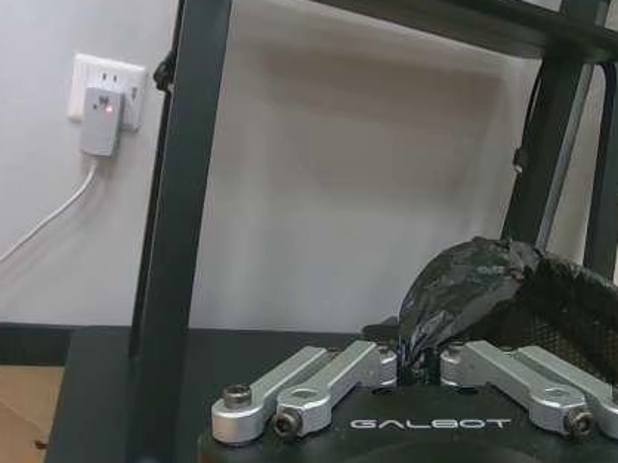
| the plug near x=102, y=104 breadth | 1.8 inches |
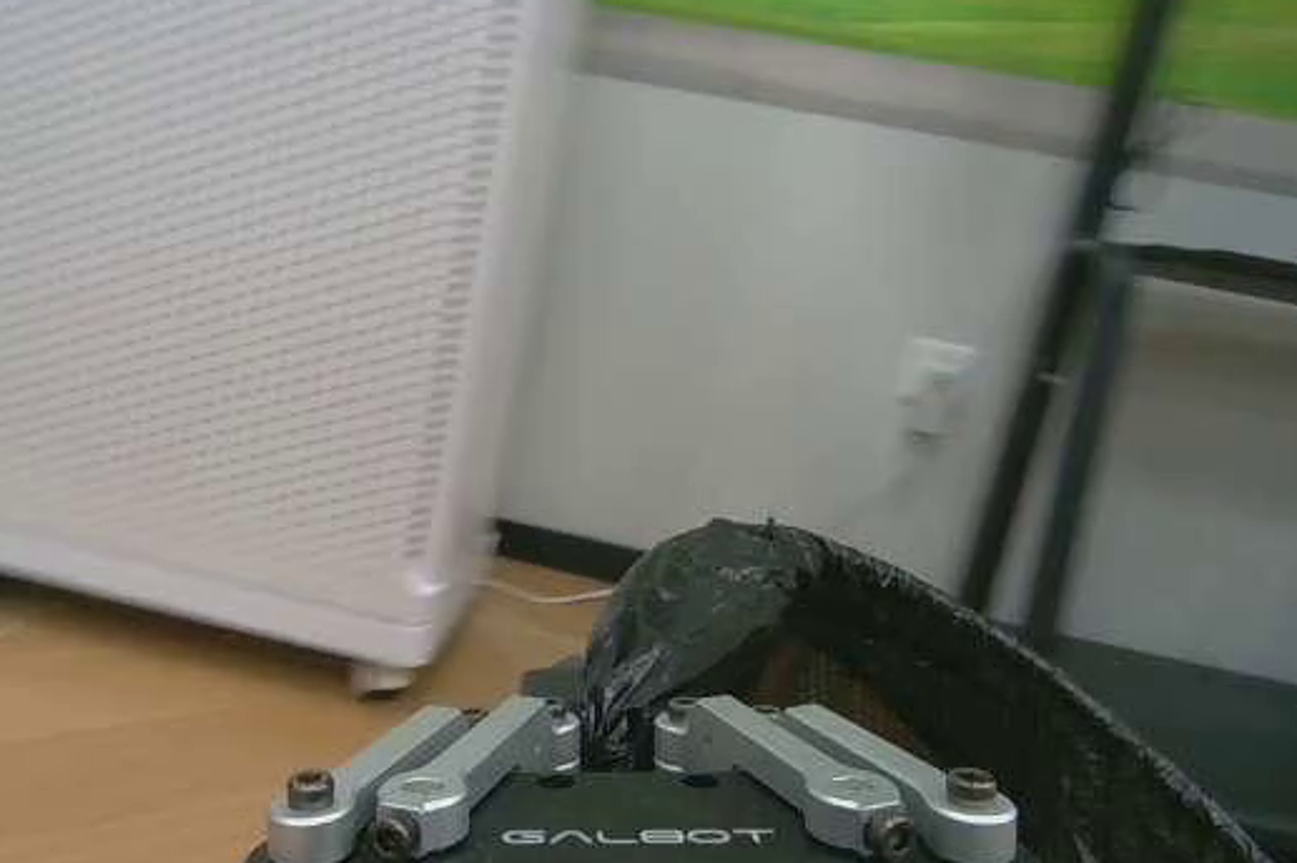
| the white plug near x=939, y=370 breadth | 3.5 inches |
